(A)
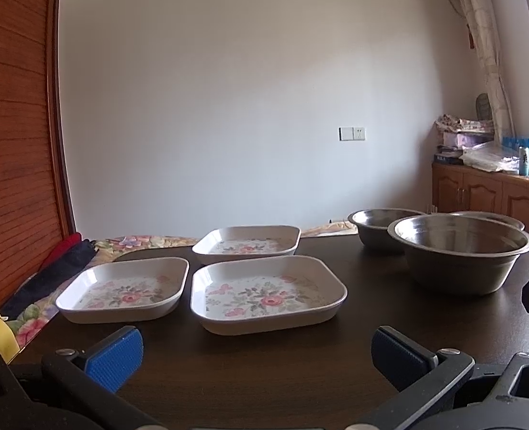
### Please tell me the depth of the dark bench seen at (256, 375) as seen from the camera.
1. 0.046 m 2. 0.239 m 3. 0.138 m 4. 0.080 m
2. 0.239 m

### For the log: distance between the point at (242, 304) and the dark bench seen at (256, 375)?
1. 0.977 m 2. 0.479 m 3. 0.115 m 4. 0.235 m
3. 0.115 m

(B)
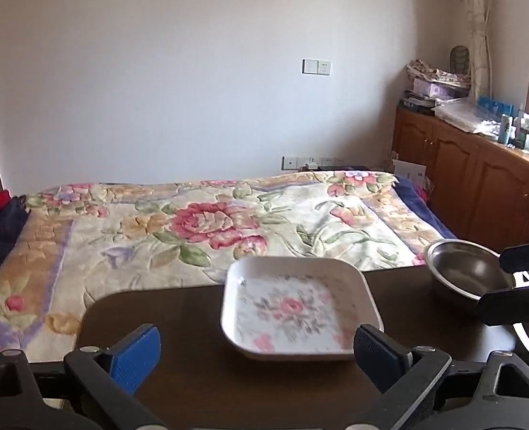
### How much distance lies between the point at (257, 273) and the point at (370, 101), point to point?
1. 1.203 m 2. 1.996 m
2. 1.996 m

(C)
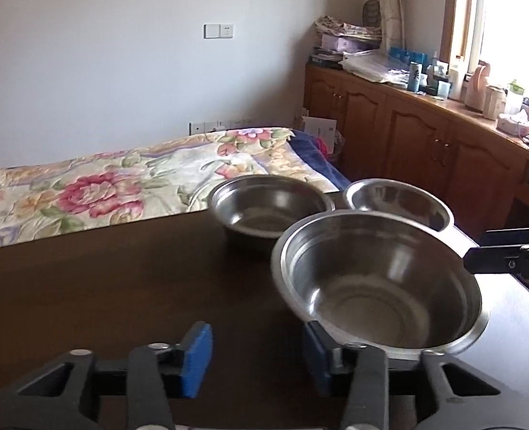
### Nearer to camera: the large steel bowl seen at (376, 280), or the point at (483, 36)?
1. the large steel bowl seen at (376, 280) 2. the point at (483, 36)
1. the large steel bowl seen at (376, 280)

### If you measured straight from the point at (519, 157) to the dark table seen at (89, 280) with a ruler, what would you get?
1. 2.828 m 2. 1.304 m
2. 1.304 m

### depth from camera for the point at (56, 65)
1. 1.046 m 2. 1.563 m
2. 1.563 m

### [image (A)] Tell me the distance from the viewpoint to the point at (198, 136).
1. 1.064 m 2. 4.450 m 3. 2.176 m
3. 2.176 m

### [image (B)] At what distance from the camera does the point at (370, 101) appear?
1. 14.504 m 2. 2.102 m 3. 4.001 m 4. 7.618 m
2. 2.102 m

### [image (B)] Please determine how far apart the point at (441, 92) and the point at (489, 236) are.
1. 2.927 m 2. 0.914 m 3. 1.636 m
2. 0.914 m

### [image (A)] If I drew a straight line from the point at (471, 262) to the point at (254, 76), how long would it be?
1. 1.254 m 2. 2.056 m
2. 2.056 m

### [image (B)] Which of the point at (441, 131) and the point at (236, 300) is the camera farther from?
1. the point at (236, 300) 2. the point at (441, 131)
2. the point at (441, 131)

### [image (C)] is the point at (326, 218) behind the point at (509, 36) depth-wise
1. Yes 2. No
2. No

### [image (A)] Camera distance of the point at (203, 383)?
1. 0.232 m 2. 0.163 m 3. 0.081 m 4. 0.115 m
1. 0.232 m

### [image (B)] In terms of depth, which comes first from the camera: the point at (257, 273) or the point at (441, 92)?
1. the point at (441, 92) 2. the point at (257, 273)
2. the point at (257, 273)

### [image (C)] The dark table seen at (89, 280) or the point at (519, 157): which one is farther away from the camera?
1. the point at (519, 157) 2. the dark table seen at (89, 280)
1. the point at (519, 157)

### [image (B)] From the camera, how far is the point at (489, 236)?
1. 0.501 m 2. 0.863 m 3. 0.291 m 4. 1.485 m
4. 1.485 m

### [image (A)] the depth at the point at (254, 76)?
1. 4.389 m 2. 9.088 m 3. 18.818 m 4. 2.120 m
4. 2.120 m

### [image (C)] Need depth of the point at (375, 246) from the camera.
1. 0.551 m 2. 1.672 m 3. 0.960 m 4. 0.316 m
4. 0.316 m

